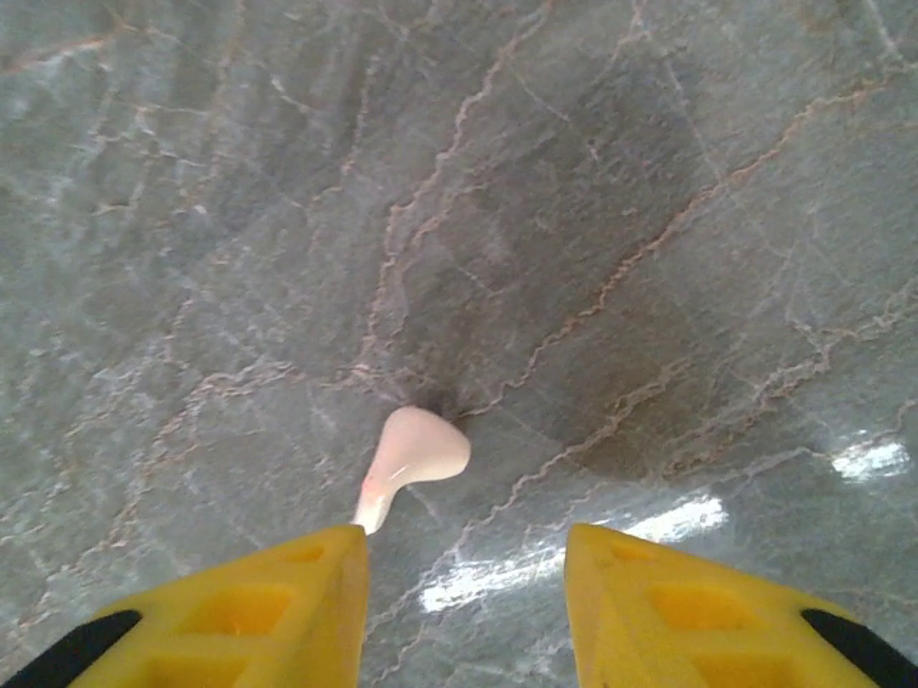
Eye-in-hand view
Measuring each object's horizontal distance from the right edge of the image, which is closer, the white glints or the whitish earbud at (413, 453)?
Answer:
The white glints.
In standard pixel coordinates, does the white glints have a larger x-coordinate than the whitish earbud at (413, 453)?
Answer:
Yes.
